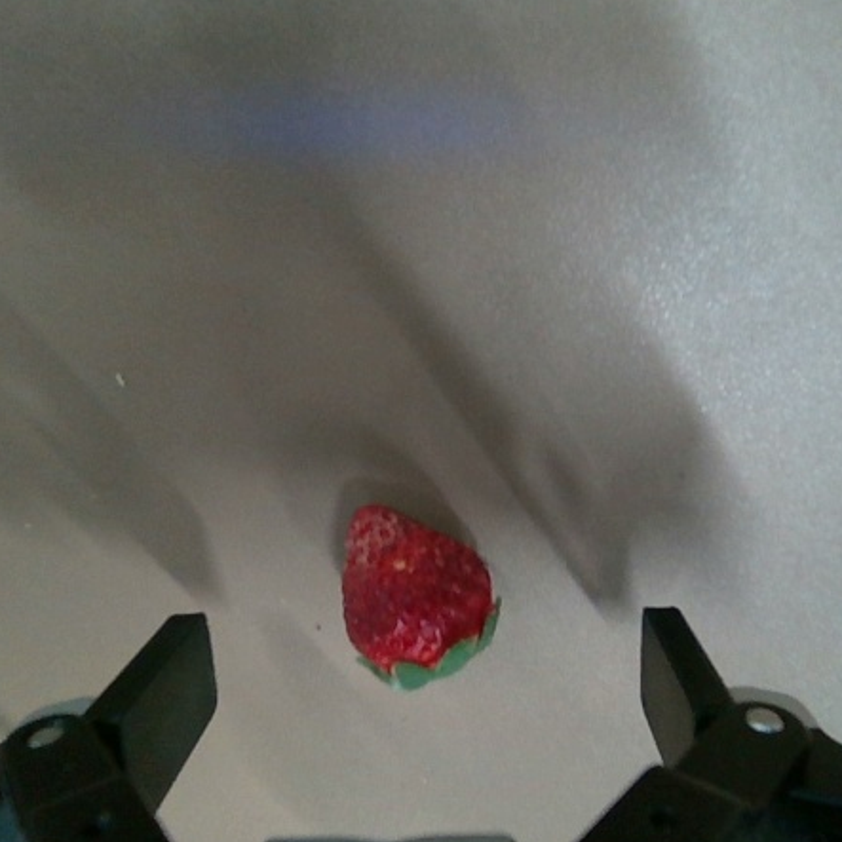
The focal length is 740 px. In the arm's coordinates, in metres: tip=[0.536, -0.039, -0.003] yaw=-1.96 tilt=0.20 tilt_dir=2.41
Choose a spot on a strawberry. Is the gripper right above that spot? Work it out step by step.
Strawberry: at (421, 611)
Going straight down, the gripper lands at: (425, 692)
Offset right in the image ≈ 0.001 m
Offset up in the image ≈ 0.031 m
Image right, in the arm's axes = (cos(yaw), sin(yaw)) = (cos(-1.96), sin(-1.96)) = (-0.379, -0.925)
Image up, in the arm's axes = (-sin(yaw), cos(yaw)) = (0.925, -0.379)
Move = offset right · image right + offset up · image up = 0.001 · (-0.379, -0.925) + 0.031 · (0.925, -0.379) = (0.028, -0.013) m
New position = tip + move = (0.536, -0.039) + (0.028, -0.013) = (0.564, -0.052) m
Length of the move = √(0.028² + (-0.013)²) = 0.031 m
Lined up (within 0.02 m)? 0.031 ≥ 0.02, so no
